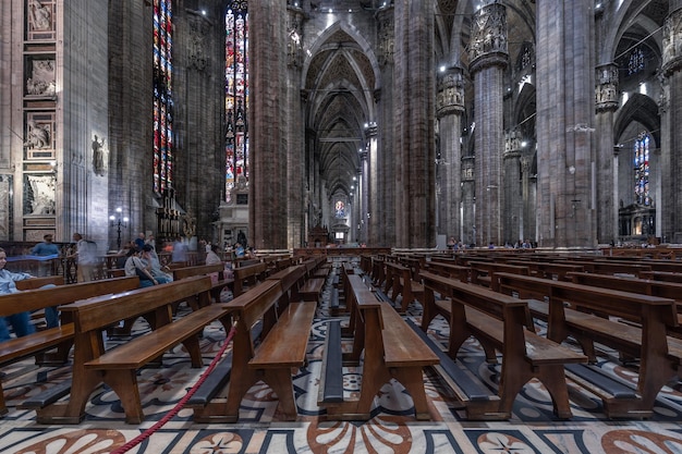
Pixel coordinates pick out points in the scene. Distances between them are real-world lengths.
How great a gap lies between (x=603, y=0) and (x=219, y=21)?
2577 cm

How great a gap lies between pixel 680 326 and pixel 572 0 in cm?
1365

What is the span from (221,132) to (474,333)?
26352 mm

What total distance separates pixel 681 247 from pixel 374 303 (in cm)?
2067

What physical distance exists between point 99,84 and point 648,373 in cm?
1587

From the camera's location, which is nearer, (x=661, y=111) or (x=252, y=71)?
(x=252, y=71)

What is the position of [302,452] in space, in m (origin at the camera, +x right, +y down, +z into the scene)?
(-0.22, 1.26, 1.92)

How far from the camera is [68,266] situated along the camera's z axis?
8.87 metres

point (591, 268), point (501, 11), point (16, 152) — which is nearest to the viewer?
point (591, 268)

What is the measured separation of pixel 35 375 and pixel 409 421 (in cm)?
340

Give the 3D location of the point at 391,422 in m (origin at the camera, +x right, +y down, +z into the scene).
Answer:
(0.33, 1.27, 2.22)

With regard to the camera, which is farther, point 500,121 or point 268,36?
point 500,121

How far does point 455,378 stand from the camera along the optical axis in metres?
2.40

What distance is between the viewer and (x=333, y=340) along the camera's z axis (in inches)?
125

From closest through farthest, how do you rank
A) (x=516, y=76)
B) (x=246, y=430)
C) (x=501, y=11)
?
(x=246, y=430) → (x=501, y=11) → (x=516, y=76)

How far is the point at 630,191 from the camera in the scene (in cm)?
3488

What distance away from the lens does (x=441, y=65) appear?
24.3 meters

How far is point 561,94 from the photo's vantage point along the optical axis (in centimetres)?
1193

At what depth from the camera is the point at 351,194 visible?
7212 centimetres

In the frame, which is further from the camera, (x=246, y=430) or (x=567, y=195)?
(x=567, y=195)

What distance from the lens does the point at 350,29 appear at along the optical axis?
84.6ft

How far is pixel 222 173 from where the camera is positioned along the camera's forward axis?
26.0m

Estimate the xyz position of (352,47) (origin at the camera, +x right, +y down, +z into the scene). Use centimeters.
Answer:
(97, -1525, 2905)
